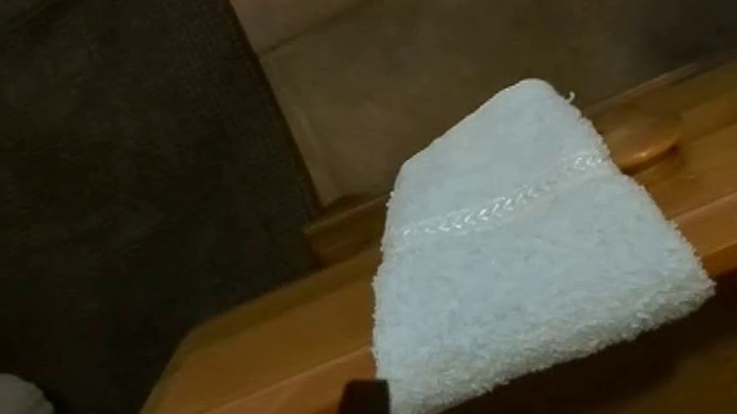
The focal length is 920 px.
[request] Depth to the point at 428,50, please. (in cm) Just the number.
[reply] 106.5
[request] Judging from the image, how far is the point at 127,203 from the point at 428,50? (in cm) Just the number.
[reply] 40.6
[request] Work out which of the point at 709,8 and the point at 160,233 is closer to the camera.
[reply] point at 709,8
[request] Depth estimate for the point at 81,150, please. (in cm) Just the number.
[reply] 113.5
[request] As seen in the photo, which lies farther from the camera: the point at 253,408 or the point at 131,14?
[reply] point at 131,14
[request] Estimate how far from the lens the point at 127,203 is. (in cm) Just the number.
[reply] 115.5
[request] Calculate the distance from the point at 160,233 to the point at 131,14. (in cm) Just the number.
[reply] 26.0
